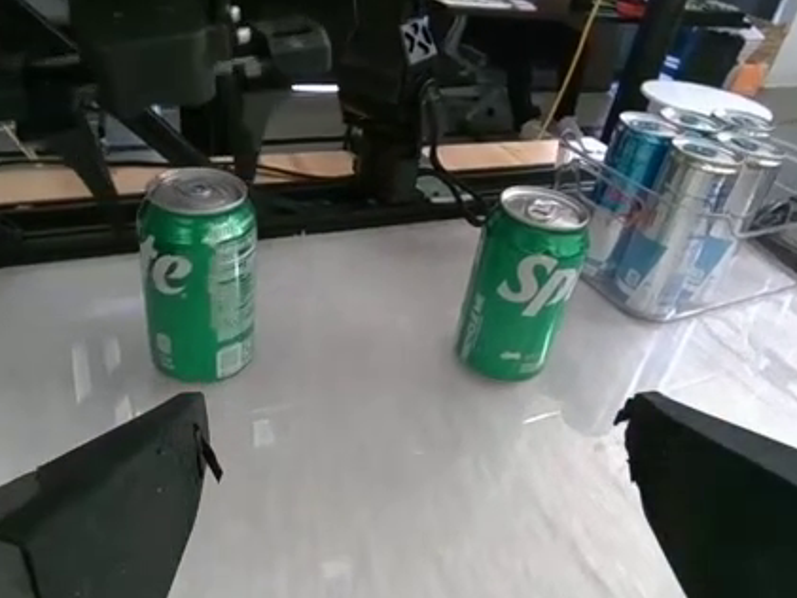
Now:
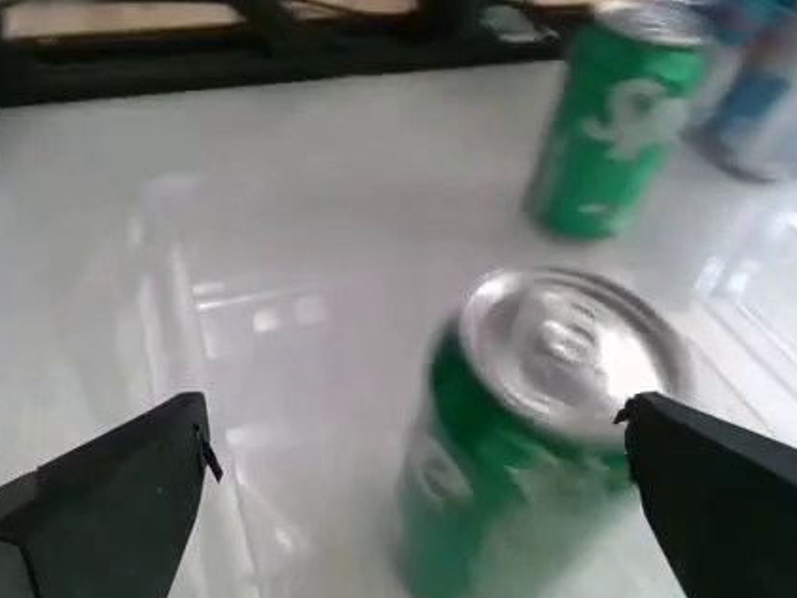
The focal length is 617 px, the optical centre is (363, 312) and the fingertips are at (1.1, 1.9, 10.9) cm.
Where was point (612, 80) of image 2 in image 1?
[516, 254]
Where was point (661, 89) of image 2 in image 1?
[556, 262]
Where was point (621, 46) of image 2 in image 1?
[520, 228]
